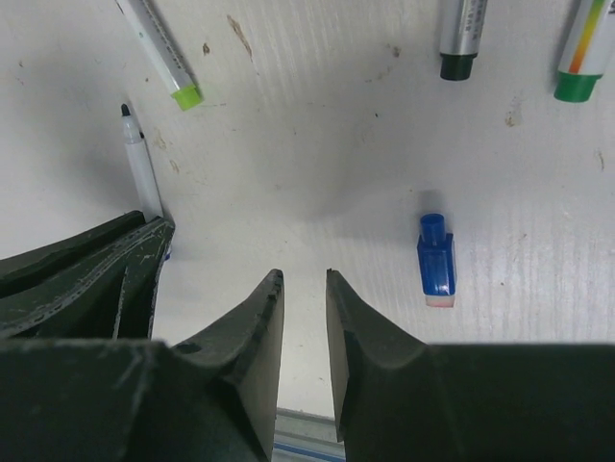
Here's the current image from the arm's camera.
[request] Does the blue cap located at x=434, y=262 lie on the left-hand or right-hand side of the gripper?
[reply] Right
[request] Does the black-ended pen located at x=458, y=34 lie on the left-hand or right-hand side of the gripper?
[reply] Right
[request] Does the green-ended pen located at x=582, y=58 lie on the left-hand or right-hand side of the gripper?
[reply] Right
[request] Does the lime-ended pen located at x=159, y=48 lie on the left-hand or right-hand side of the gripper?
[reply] Left
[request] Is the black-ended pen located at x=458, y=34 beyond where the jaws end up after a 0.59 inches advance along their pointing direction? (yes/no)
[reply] Yes
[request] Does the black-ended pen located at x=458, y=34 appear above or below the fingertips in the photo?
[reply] Above
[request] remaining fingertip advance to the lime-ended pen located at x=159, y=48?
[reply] 2.4 inches
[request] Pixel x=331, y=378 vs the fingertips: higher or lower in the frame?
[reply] Lower
